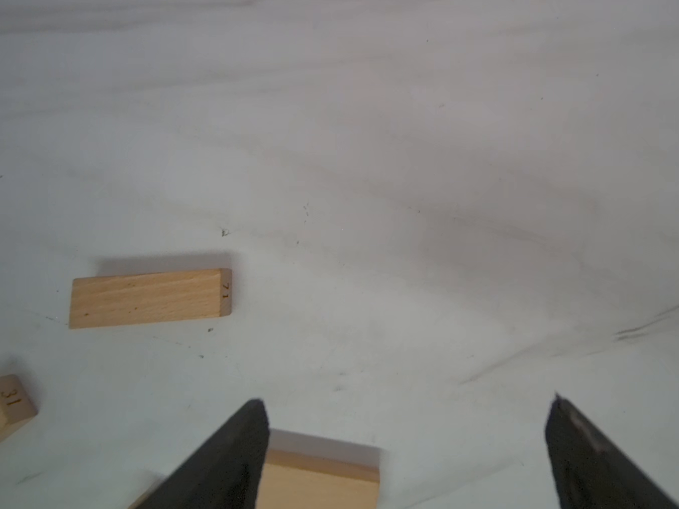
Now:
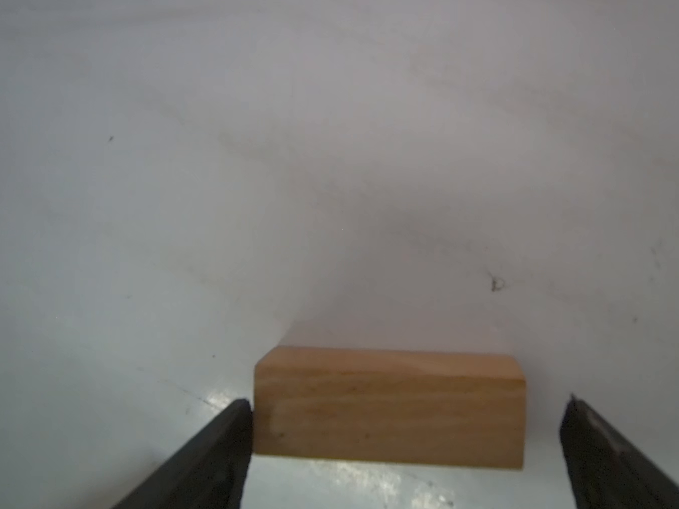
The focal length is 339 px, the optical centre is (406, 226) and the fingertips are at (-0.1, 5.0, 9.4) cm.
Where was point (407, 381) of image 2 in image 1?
[153, 277]
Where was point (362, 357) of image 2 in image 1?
[138, 278]
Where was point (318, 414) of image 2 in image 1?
[107, 300]
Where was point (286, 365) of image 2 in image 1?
[91, 277]
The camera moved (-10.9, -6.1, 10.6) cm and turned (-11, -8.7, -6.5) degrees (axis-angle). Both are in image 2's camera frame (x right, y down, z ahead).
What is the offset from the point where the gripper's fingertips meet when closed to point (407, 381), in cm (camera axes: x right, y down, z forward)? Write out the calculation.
In image 1: (153, 277)
Lens distortion: small
With the camera's turn undone = (153, 277) rotated by (11, 8.7, 6.5) degrees = (226, 186)
Disparity in y = 186 - 381 = -195 px
Pixels from centre = 186 - 226 = -40 px
Depth = (focal length * move down - pixels from centre * move ahead) / disparity = (339 * (-6.1) - (-40) * 10.6) / (-195) = (-2067.9 - (-424)) / (-195) = -1643.9 / (-195) = 8.4 cm
Right of the camera ~ 0.0 cm
Down from the camera ~ 3.6 cm
From the fingertips = (right, down, depth) - fingertips = (0.0, 3.6, 8.4) - (-0.1, 5.0, 9.4) = (0.1, -1.4, -1.0) cm
Between the fingers? maybe
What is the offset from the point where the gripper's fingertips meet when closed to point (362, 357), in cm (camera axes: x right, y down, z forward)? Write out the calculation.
In image 1: (138, 278)
Lens distortion: small
With the camera's turn undone = (138, 278) rotated by (11, 8.7, 6.5) degrees = (214, 186)
Disparity in y = 186 - 357 = -171 px
Pixels from centre = 186 - 226 = -40 px
Depth = (focal length * move down - pixels from centre * move ahead) / disparity = (339 * (-6.1) - (-40) * 10.6) / (-171) = (-2067.9 - (-424)) / (-171) = -1643.9 / (-171) = 9.6 cm
Right of the camera ~ -1.3 cm
Down from the camera ~ 3.5 cm
From the fingertips = (right, down, depth) - fingertips = (-1.3, 3.5, 9.6) - (-0.1, 5.0, 9.4) = (-1.2, -1.5, 0.2) cm
Between the fingers? maybe
